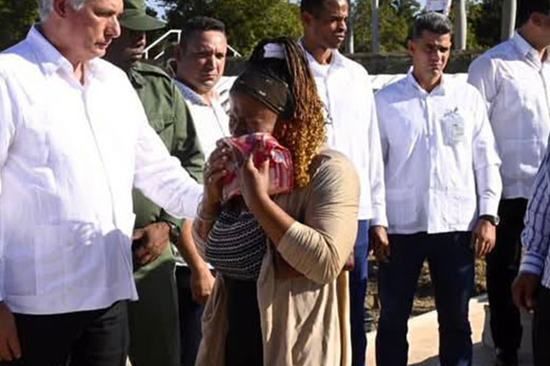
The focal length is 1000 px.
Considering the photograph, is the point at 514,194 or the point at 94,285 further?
the point at 514,194

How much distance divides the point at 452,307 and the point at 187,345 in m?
1.30

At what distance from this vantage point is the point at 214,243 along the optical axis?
3182 millimetres

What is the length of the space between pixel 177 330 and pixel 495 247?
6.73ft

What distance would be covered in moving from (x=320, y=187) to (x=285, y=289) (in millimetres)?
330

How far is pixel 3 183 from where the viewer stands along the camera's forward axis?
9.87 ft

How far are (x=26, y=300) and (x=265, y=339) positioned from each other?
73cm

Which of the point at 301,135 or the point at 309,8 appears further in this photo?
the point at 309,8

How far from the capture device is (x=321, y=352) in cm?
310

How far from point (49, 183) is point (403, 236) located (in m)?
2.31

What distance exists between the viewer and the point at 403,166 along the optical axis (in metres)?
4.95

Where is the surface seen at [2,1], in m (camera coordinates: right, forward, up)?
(-14.95, 55.39, 9.97)

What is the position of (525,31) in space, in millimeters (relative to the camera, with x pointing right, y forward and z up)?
(1366, 5392, 825)

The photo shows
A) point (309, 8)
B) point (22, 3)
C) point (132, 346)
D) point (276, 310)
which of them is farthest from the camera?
point (22, 3)

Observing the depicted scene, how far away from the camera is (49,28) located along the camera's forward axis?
3.13m

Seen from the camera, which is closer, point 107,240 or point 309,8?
point 107,240

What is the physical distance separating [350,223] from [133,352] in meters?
1.32

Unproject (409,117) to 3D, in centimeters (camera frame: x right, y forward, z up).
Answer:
(66, 492, 32)

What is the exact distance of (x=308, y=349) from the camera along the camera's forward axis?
10.1 feet

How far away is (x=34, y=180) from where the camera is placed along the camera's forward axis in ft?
9.89

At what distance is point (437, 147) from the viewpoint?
16.1 ft

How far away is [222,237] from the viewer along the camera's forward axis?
3.16 meters

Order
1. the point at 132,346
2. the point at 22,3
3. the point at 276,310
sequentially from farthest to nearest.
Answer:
the point at 22,3
the point at 132,346
the point at 276,310
